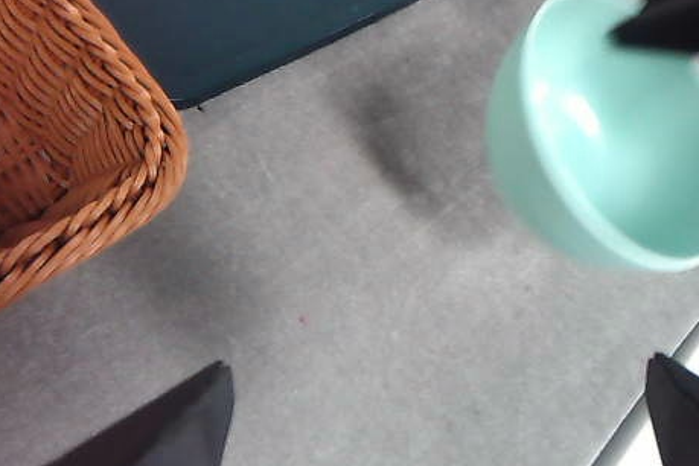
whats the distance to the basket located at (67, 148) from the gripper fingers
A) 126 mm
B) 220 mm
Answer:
B)
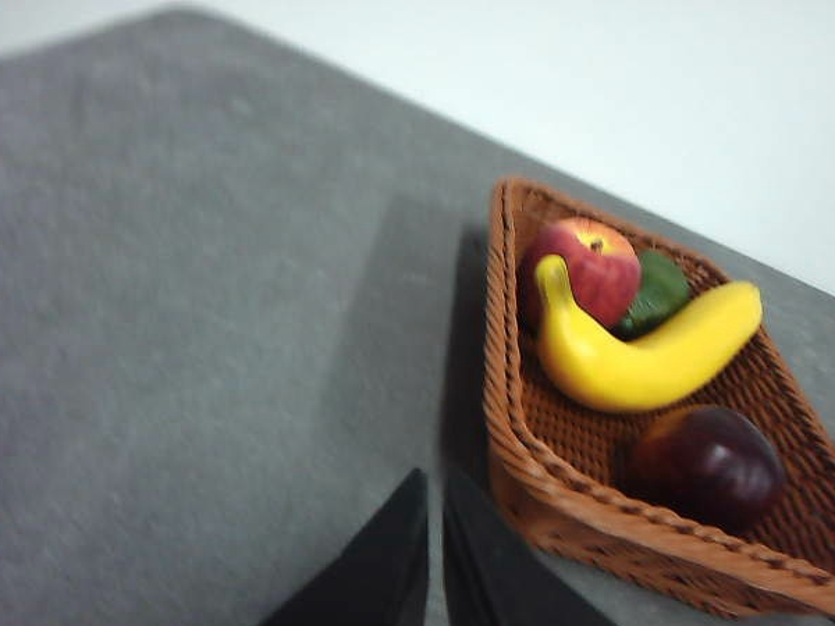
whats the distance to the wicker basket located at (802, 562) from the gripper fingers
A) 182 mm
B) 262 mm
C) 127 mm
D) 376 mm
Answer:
A)
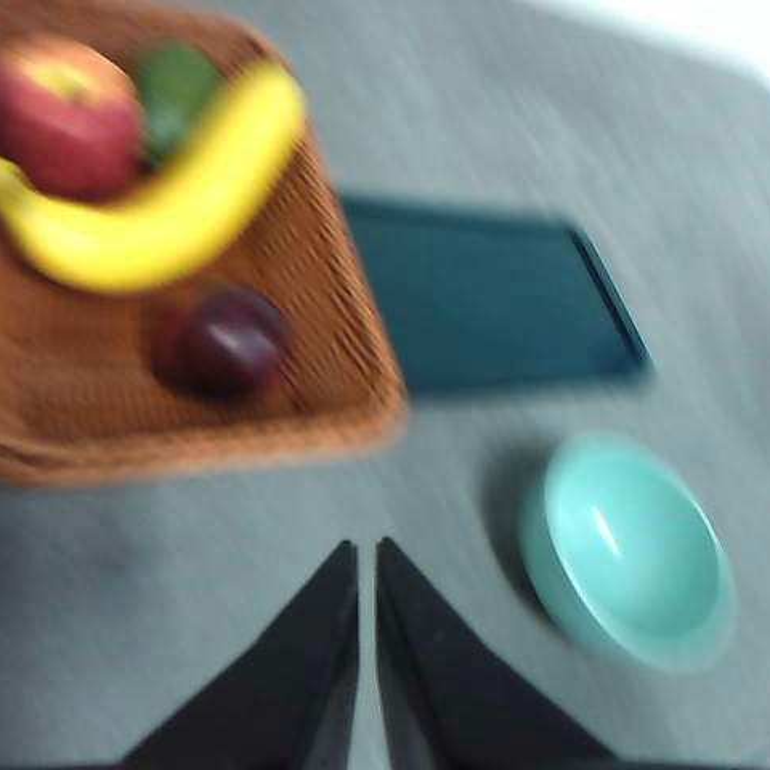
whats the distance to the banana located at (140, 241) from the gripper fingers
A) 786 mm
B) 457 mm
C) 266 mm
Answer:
C)
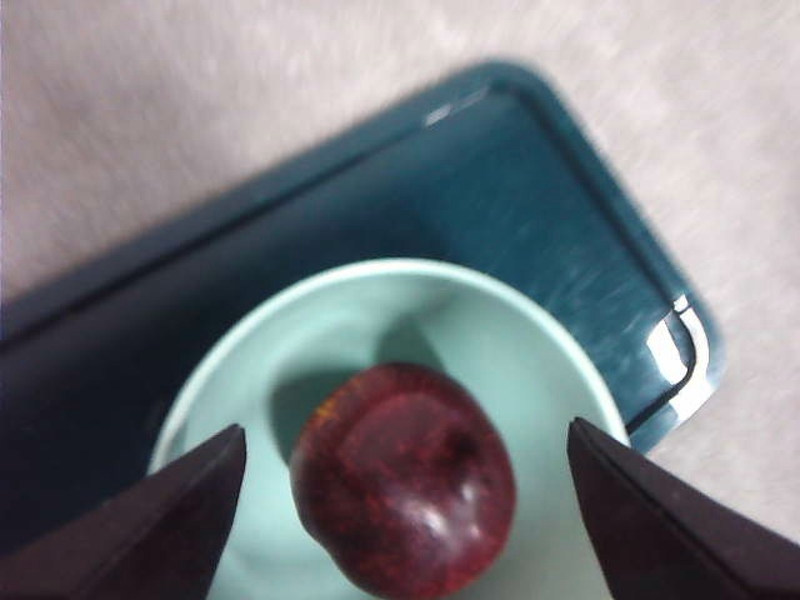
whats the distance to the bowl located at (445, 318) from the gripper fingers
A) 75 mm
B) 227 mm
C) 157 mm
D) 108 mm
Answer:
A)
